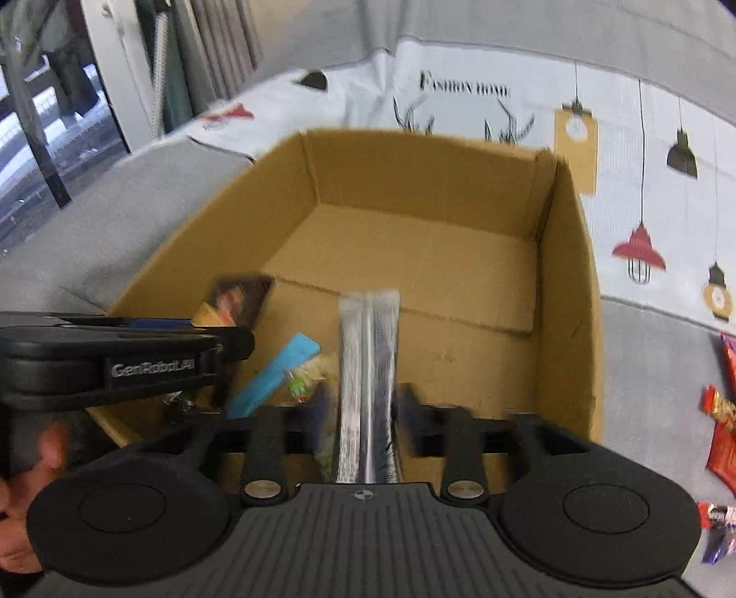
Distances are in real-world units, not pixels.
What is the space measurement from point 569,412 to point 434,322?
0.153 m

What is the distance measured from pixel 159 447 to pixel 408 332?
0.228m

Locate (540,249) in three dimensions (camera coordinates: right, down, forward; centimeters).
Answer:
(17.6, -6.0, 31.2)

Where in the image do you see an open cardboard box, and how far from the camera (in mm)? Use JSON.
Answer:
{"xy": [571, 258], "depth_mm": 206}

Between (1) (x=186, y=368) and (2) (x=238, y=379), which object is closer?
(1) (x=186, y=368)

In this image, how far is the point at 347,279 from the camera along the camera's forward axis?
323mm

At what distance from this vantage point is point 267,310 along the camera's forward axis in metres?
0.310

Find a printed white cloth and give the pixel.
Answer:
(644, 138)

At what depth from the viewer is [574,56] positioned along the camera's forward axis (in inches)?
11.88

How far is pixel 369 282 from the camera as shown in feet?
1.046

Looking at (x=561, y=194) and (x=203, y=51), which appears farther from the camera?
(x=203, y=51)

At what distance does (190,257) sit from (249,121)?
0.191 metres

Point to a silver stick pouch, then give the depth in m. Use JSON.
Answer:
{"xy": [368, 368], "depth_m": 0.137}

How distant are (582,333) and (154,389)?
20.6 cm

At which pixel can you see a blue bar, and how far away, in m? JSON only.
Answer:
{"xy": [276, 373], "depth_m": 0.253}

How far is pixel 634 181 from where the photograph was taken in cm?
30.6

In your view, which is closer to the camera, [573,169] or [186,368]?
[186,368]

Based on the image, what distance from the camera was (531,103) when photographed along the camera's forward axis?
13.53 inches

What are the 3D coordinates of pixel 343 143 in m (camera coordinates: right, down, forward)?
(-0.023, -0.175, 0.335)

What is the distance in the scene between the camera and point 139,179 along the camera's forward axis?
26.2 centimetres

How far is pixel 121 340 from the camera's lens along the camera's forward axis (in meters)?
0.107
